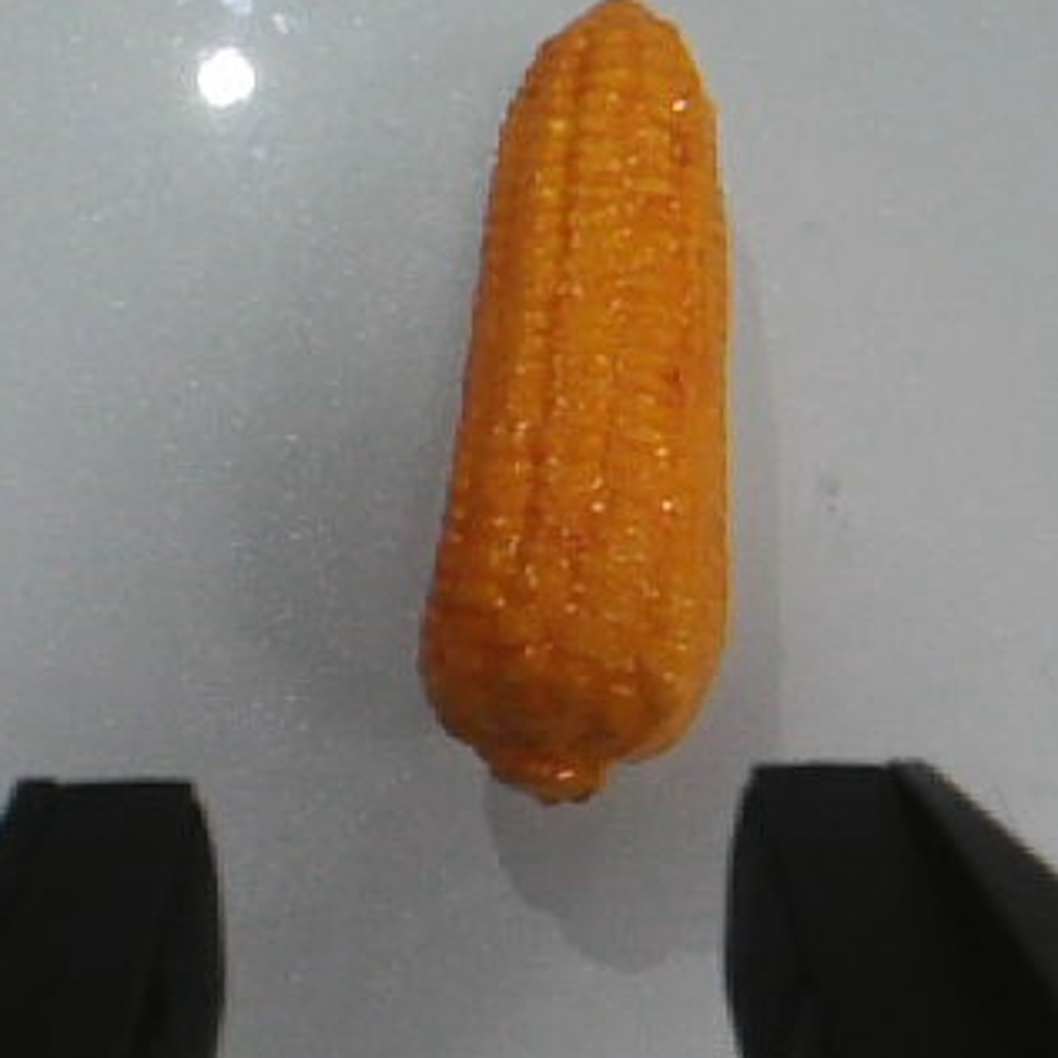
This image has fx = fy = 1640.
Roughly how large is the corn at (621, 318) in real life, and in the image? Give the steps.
Real size ≈ 13.2 cm
Edges: (548, 799), (667, 25)
Size in pixels = √((667 - 548)² + (799 - 25)²) = 783 px
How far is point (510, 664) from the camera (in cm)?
23.6
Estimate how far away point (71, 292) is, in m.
0.309
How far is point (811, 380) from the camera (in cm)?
29.4
